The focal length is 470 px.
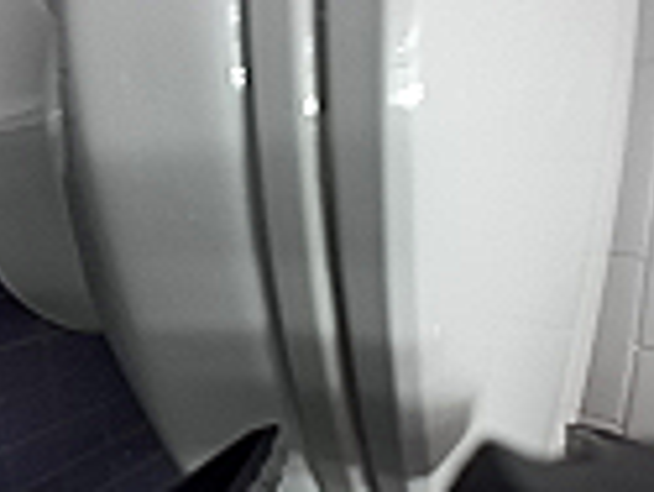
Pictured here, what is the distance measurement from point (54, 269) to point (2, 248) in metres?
0.056

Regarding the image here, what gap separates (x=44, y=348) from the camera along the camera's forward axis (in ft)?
1.597

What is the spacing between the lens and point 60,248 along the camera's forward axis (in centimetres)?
38.9

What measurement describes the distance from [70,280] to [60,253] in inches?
1.13

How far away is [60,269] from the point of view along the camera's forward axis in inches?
15.95

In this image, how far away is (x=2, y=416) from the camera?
18.11 inches

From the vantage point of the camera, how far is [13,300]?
0.456 meters

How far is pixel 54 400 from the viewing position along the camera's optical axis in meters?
0.498

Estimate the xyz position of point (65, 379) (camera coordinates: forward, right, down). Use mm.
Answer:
(506, -284, 145)

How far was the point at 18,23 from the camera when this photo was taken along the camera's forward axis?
42.4cm

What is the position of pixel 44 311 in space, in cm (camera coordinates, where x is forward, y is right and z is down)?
(46.2, -27.9, 6.5)

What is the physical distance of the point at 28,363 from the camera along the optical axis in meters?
0.476

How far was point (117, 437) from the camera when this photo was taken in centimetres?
56.0

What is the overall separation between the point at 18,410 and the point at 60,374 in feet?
0.163

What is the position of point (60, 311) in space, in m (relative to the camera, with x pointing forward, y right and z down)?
(0.457, -0.260, 0.064)

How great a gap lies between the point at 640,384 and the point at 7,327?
0.620 m
